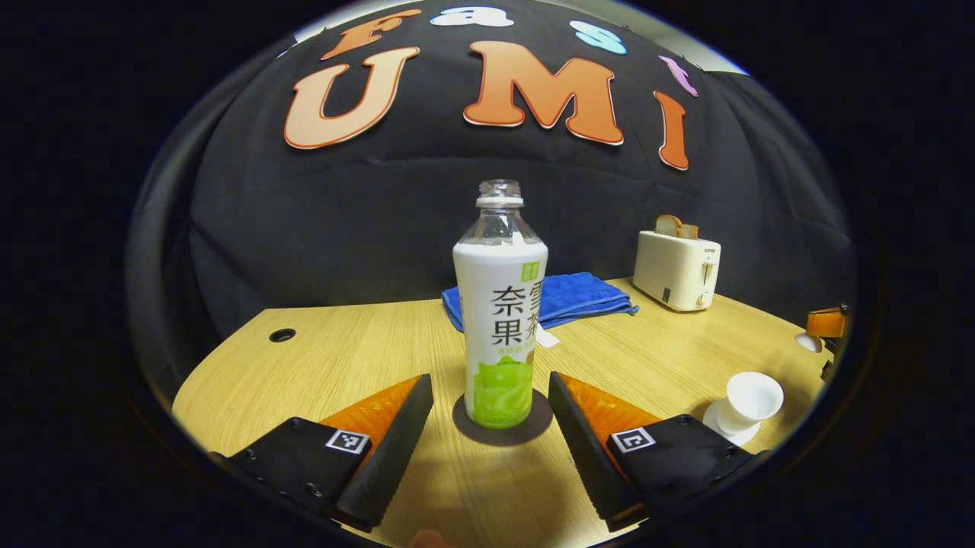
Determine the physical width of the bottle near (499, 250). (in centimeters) 4.6
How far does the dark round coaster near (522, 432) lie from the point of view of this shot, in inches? 6.5
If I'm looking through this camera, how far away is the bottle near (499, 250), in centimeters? 12.2
